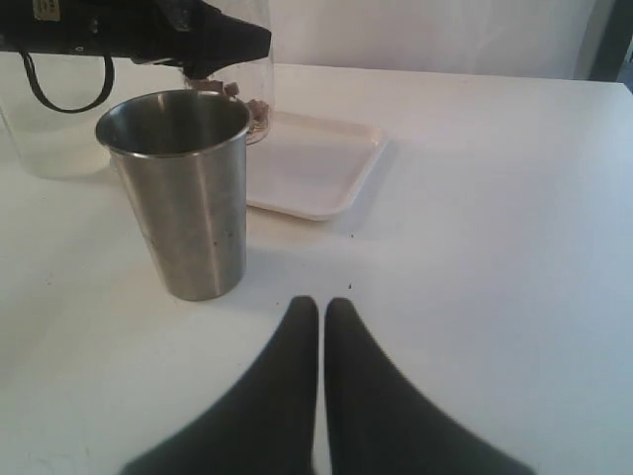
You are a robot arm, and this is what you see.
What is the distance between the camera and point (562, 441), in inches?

10.0 inches

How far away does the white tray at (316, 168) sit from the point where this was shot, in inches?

18.9 inches

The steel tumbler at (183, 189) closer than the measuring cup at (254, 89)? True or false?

true

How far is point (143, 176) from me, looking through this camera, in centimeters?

25.7 centimeters

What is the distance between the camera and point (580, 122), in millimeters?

557 millimeters

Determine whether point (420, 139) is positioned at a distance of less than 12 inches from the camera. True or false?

false

